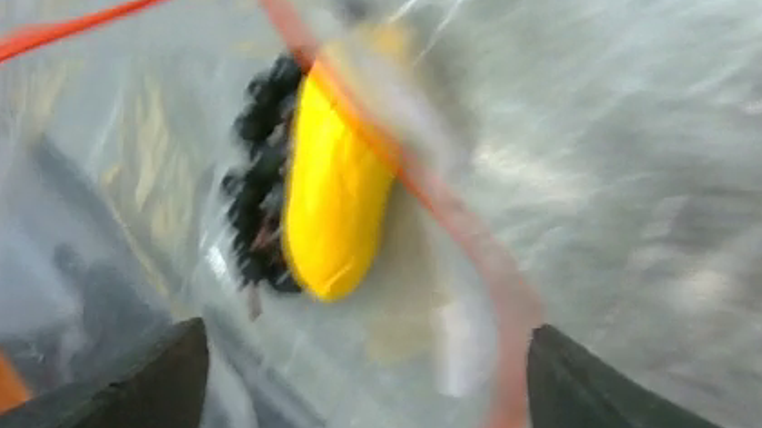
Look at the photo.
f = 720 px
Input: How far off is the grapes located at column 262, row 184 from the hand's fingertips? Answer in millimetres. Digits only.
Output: 226
